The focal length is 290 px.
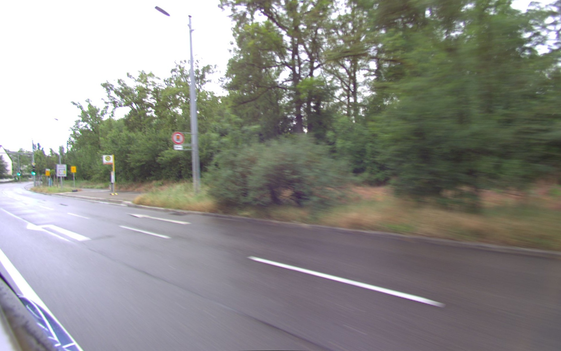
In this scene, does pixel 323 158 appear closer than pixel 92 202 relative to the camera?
Yes

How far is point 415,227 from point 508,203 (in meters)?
2.11

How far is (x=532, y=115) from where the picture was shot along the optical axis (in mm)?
5745

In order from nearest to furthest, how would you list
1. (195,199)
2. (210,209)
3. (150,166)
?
(210,209) < (195,199) < (150,166)

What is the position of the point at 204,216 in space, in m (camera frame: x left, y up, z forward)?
(2.76, -1.54, 11.20)

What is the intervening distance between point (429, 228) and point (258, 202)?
4.97m

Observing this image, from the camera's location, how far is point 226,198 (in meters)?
10.5

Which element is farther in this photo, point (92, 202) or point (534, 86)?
point (92, 202)

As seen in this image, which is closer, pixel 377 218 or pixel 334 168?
pixel 377 218

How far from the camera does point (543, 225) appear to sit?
17.2 feet

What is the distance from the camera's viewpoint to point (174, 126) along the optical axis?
32783 millimetres

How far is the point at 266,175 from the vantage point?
32.2 feet

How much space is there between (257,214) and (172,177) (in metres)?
21.4

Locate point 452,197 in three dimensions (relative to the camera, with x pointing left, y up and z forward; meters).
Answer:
(-4.09, -0.53, 6.75)

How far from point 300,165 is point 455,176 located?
14.6 feet

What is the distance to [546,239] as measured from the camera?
5.23 meters

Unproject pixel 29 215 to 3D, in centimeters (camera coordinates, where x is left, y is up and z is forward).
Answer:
(1116, -179, 1316)

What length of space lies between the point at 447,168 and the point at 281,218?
4.71 meters

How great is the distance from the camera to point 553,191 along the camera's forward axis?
32.4ft

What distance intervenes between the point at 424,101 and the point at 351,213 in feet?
11.1

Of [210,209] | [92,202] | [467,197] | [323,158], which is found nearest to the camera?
[467,197]

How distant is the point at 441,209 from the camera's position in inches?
264

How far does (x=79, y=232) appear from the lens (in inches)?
332
